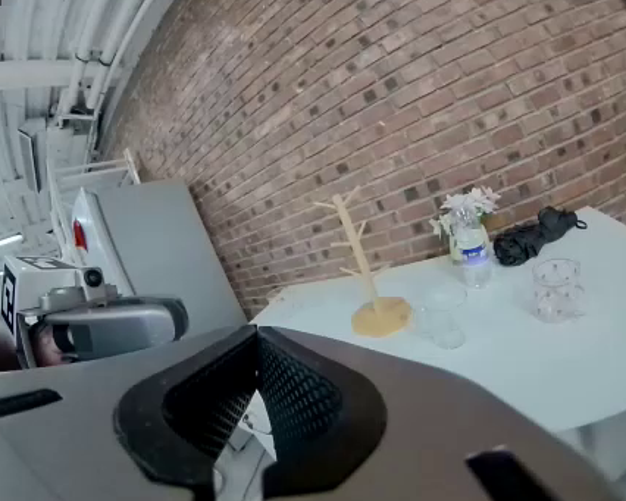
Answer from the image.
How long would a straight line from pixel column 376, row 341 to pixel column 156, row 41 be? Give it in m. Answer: 1.890 metres
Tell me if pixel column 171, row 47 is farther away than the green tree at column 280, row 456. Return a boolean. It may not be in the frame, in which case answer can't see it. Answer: can't see it
